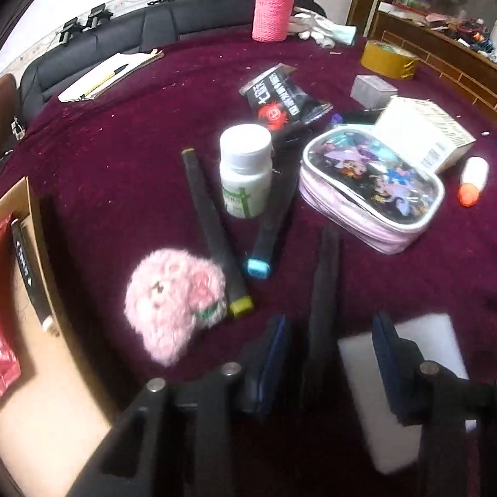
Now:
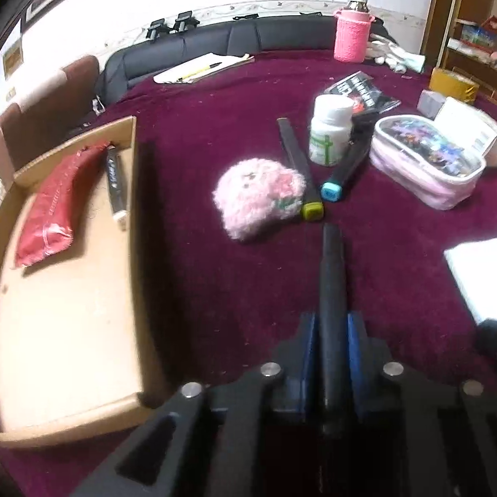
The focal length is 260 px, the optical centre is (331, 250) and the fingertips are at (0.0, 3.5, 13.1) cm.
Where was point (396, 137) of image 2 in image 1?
[332, 172]
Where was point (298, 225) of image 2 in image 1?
[229, 324]
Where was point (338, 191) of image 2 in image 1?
[267, 269]
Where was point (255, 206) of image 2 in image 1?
[175, 328]
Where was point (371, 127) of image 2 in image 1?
[298, 150]
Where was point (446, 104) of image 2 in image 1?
[390, 104]
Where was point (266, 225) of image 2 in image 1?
[194, 341]
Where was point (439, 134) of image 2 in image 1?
[383, 149]
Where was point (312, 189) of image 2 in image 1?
[235, 270]
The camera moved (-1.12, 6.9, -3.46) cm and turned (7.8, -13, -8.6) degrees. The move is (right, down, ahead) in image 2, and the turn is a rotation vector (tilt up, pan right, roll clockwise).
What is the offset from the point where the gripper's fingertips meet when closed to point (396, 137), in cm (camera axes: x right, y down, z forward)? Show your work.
In image 1: (332, 172)
Lens distortion: too large to triangulate
Depth ≈ 19.8 cm
Right of the camera ≈ 5.4 cm
Down from the camera ≈ -9.4 cm
Offset = (right, down, depth) − fingertips = (5.4, -9.4, 19.8) − (0.0, 3.5, 13.1) = (5.4, -12.9, 6.7) cm
If I closed now, would that point be between the fingertips? no
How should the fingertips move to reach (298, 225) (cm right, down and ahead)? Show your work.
In image 1: (229, 324)
Lens distortion: large, but it mostly cancels out here
With the camera's turn undone = (229, 324) rotated by (-7.8, 13, 8.6) degrees = (277, 346)
Shift in y = 346 − 225 = 121 px
Pixels from centre = 346 − 250 = 96 px
Depth = (focal length × move down − pixels from centre × move ahead) ÷ shift = (260 × 6.9 − 96 × (-3.46)) ÷ 121 = (1794 − (-332.16)) ÷ 121 = 2126.16 ÷ 121 = 17.6 cm
Right of the camera = (x − centre x) × depth ÷ focal length = (298 − 331) × 17.6 ÷ 260 = -2.2 cm
Down from the camera = (y − centre y) × depth ÷ focal length = (225 − 250) × 17.6 ÷ 260 = -1.7 cm
Offset = (right, down, depth) − fingertips = (-2.2, -1.7, 17.6) − (0.0, 3.5, 13.1) = (-2.2, -5.2, 4.5) cm
If I closed now, would that point be between the fingertips? no
